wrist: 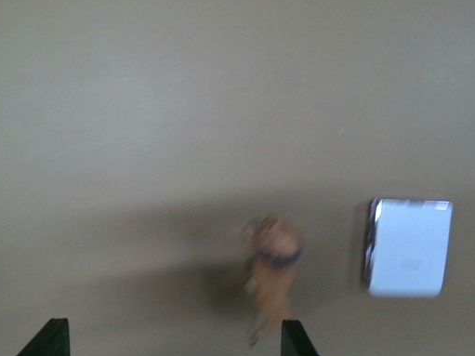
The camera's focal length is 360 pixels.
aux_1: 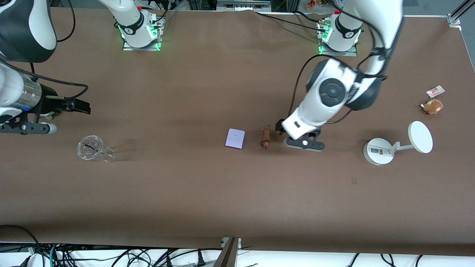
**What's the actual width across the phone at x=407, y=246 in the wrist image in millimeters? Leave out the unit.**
76

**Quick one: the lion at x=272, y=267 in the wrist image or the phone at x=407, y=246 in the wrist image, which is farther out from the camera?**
phone

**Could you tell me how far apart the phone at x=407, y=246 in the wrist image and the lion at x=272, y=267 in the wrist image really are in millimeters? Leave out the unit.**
140

